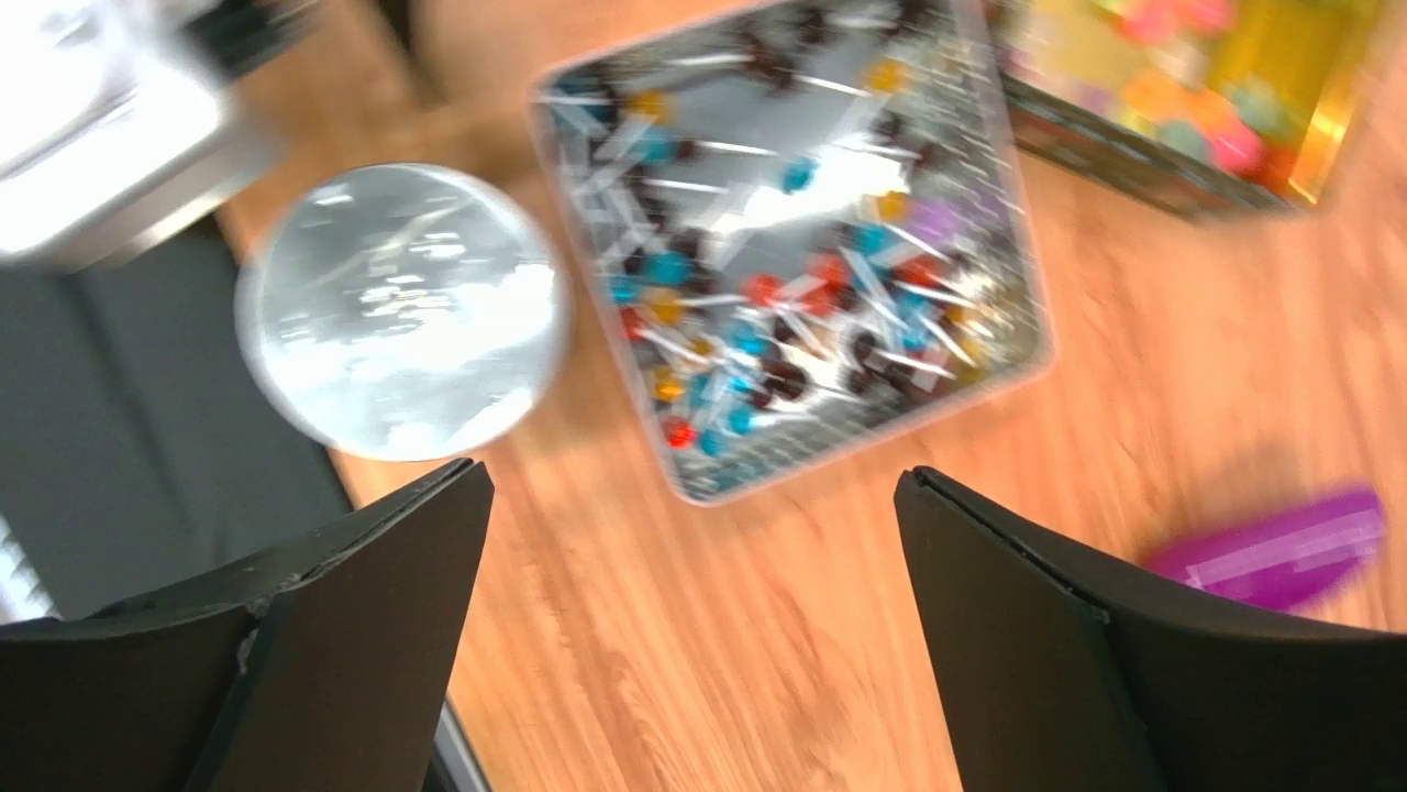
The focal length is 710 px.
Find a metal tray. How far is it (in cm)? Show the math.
Pixel: (734, 80)
Opposite edges: (596, 301), (1010, 145)
Apparent size = sqrt((1010 - 596)^2 + (301 - 145)^2) = 442 px
Physical size ≈ 18.3 cm
Distance = focal length * physical size / apparent size = 710 * 18.3 / 442 = 29.4 cm
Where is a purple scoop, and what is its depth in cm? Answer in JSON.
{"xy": [1277, 559], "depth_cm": 34.7}
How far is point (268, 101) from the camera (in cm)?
27.1
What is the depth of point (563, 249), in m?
0.30
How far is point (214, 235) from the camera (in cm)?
27.3
